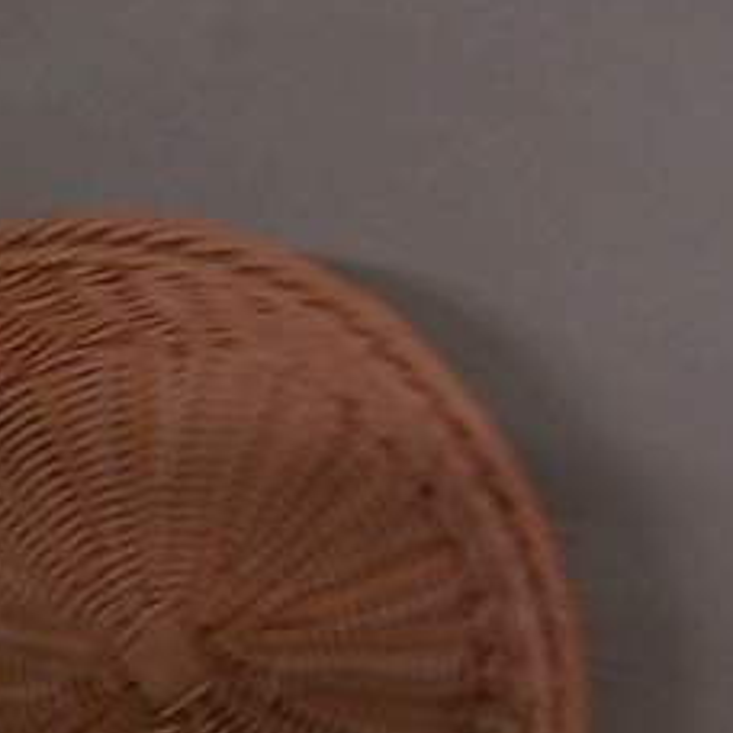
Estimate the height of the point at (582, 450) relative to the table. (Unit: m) It's 0.000 m up.
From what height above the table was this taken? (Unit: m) It's 0.407 m up.
